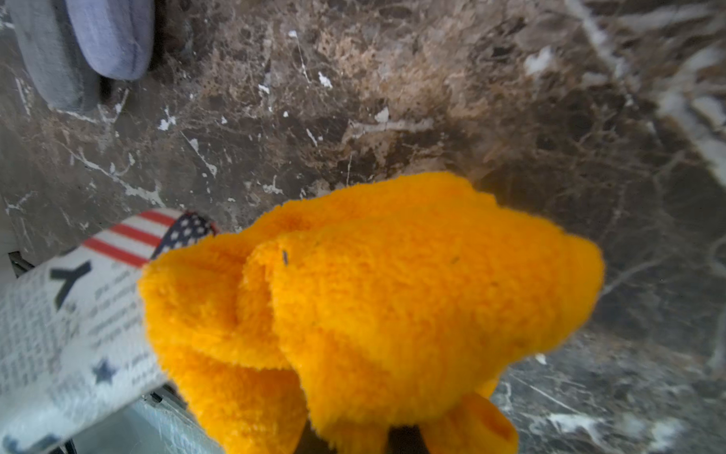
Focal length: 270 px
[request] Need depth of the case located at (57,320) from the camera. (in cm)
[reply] Roughly 9.2 cm from the viewpoint.
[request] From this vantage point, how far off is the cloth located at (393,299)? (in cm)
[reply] Estimated at 6.4 cm.
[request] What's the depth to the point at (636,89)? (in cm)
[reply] About 8.7 cm.
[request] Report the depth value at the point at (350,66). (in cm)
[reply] 12.7 cm from the camera.
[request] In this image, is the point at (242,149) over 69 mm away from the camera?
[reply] yes
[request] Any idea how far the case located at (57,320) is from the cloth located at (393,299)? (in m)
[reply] Estimated: 0.118 m.
